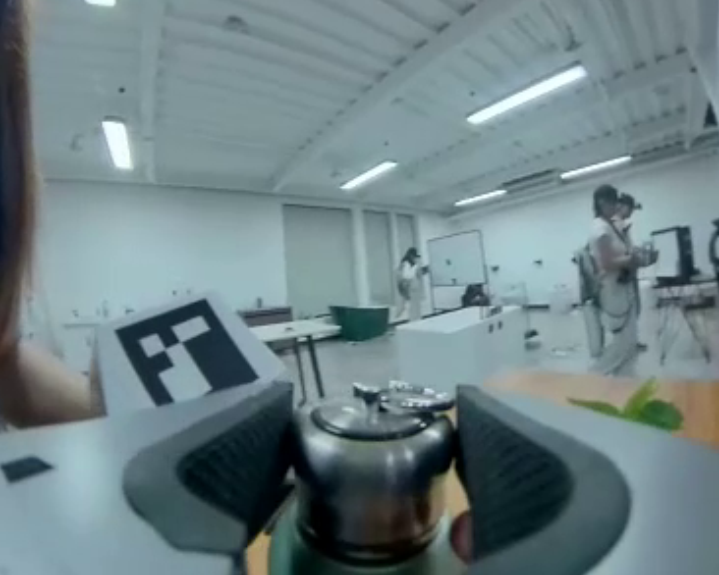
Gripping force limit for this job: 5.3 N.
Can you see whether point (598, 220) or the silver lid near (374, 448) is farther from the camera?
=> point (598, 220)
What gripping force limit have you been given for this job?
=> 5.3 N
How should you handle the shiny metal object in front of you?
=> Grip its rounded sides firmly but gently and keep it upright so the top doesn't come loose.
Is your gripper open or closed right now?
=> It is partly open, with its jaws on either side of a metal object.
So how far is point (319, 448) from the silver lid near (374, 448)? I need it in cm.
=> approx. 1.5 cm
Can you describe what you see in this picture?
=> A shiny metal pot-like object sits between two dark gripper jaws, with a black-and-white marker and green leaves nearby, in a large white room where people are standing in the background.
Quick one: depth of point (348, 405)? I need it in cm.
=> approx. 9.1 cm
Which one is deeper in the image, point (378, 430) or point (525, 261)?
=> point (525, 261)
